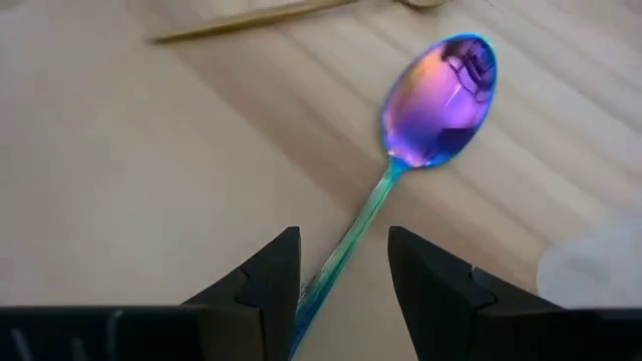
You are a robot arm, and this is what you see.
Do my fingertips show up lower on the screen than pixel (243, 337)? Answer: No.
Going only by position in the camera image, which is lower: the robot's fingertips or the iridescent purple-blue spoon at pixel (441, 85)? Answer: The robot's fingertips.
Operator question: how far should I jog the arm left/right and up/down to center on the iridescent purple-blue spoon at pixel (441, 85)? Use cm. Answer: 4.5 cm right; 4.5 cm up.
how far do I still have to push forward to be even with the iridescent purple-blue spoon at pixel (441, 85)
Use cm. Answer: Roughly 5.7 cm.
